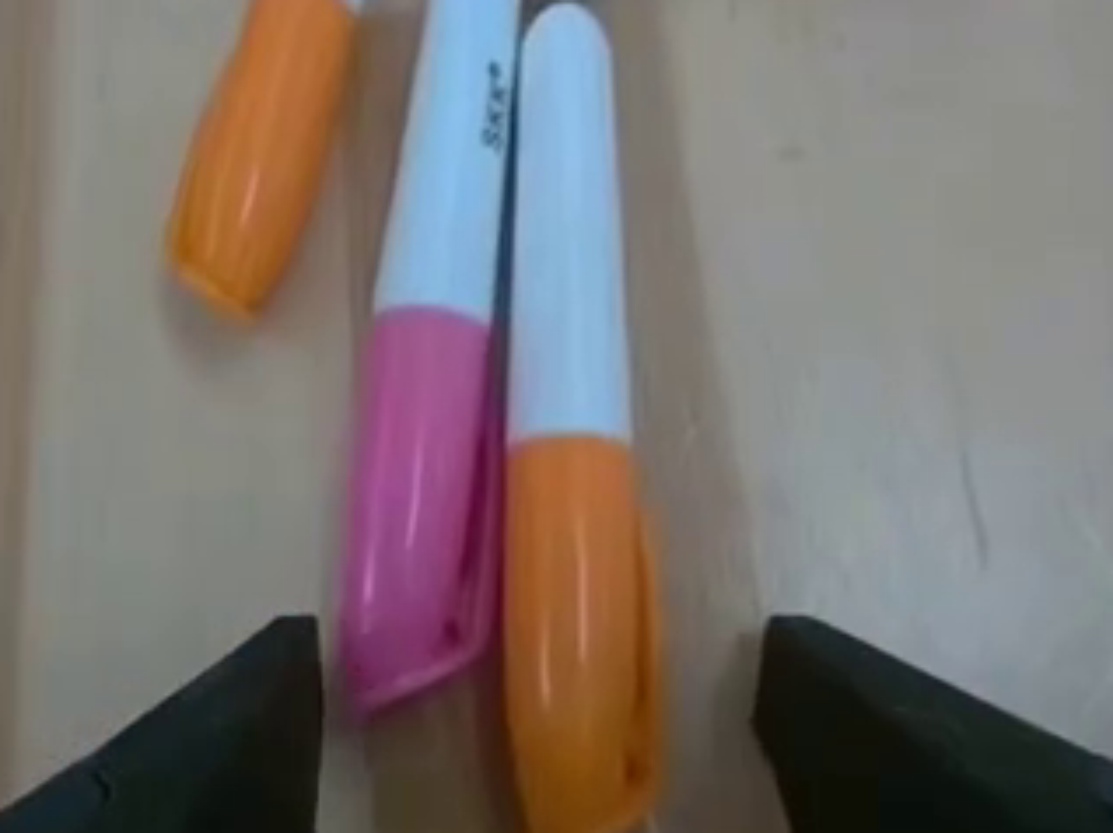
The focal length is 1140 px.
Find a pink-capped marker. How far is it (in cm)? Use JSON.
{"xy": [418, 610], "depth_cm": 10.3}
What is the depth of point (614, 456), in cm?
10.5
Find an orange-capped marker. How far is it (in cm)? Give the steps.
Location: (246, 190)
Endpoints: (240, 43), (343, 78)
Size in the image = √((343 - 240)² + (78 - 43)²) = 109 px
True size ≈ 1.1 cm
Distance = focal length × true size / size in the image = 1140 × 1.1 / 109 = 11.5 cm
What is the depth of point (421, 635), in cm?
10.3
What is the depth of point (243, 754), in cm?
7.7
